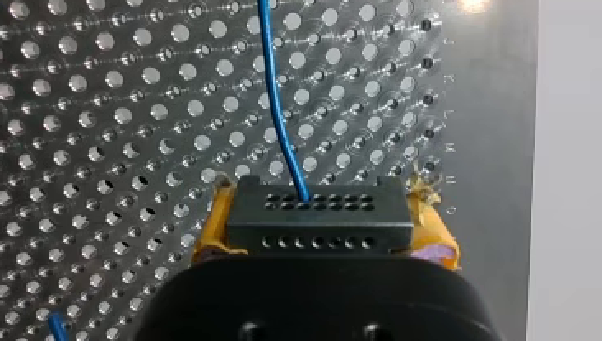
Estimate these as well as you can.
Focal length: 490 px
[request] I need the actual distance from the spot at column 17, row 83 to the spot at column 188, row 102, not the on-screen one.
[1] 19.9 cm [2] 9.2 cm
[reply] [2] 9.2 cm
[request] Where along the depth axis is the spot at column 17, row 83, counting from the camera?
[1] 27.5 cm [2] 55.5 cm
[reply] [1] 27.5 cm
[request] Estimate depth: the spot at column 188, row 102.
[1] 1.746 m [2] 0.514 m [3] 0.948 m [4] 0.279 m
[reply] [4] 0.279 m
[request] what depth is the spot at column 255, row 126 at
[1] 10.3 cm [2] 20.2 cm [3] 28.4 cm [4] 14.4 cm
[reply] [3] 28.4 cm
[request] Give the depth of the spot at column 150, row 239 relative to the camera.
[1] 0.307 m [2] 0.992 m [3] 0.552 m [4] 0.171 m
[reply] [1] 0.307 m
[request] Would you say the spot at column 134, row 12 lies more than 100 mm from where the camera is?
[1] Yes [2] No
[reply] [1] Yes
